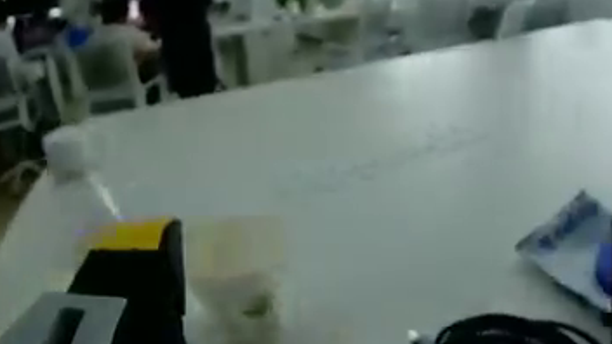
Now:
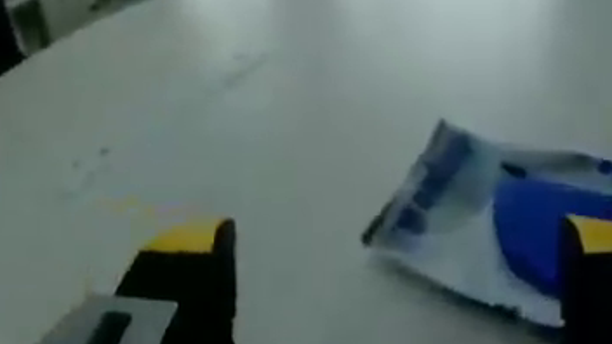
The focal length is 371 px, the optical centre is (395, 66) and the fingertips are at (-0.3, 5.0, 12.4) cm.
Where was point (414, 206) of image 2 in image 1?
[552, 236]
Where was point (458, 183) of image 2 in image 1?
[582, 228]
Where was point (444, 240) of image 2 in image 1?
[566, 257]
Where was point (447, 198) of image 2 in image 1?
[574, 235]
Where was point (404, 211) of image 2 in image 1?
[545, 236]
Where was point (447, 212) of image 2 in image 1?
[571, 243]
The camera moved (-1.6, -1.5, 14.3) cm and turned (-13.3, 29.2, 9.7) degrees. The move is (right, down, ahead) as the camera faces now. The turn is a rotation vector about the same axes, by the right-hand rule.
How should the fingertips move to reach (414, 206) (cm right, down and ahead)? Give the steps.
Same point in image 1: (552, 236)
Lens distortion: too large to triangulate
Depth ~ 19.2 cm
Right of the camera ~ 1.0 cm
Down from the camera ~ 7.7 cm
Offset = (right, down, depth) - fingertips = (1.0, 7.7, 19.2) - (-0.3, 5.0, 12.4) = (1.3, 2.7, 6.8) cm
If I closed now, would that point be between the fingertips? no
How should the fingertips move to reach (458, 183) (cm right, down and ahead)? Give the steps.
Same point in image 1: (582, 228)
Lens distortion: too large to triangulate
Depth ~ 20.9 cm
Right of the camera ~ 3.7 cm
Down from the camera ~ 6.9 cm
Offset = (right, down, depth) - fingertips = (3.7, 6.9, 20.9) - (-0.3, 5.0, 12.4) = (4.0, 1.9, 8.5) cm
If I closed now, would that point be between the fingertips? no
